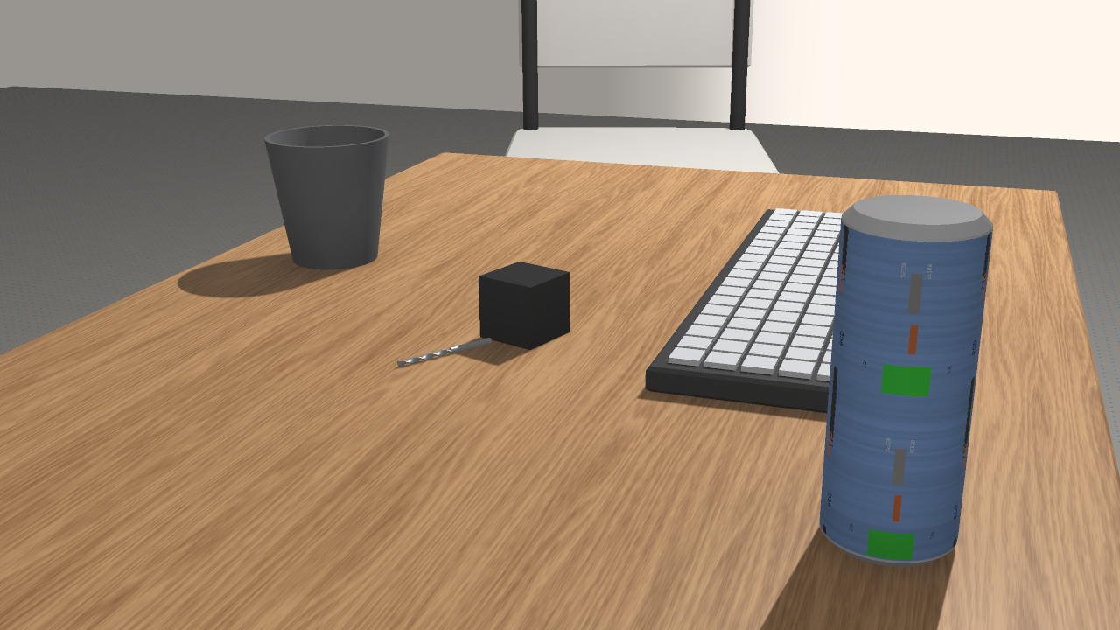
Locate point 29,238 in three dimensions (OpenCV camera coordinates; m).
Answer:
(-1.443, -0.208, 3.290)

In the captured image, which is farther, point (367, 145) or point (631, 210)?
point (631, 210)

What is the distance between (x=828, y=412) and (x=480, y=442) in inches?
6.91

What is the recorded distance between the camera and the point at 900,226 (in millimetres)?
418

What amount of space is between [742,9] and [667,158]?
0.368m

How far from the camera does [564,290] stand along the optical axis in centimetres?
70.0

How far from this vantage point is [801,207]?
100.1 cm

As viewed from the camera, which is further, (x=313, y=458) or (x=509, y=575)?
(x=313, y=458)

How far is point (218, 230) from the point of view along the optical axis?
3.359 m

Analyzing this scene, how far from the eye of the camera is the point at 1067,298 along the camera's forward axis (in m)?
0.768

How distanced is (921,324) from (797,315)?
0.264m

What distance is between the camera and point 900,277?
42.1 cm

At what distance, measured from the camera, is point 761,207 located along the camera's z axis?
1001 mm

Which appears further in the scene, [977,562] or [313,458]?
[313,458]

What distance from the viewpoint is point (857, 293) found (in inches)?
17.07

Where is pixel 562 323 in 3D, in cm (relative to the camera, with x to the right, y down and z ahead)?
(0.1, 0.5, 70.4)
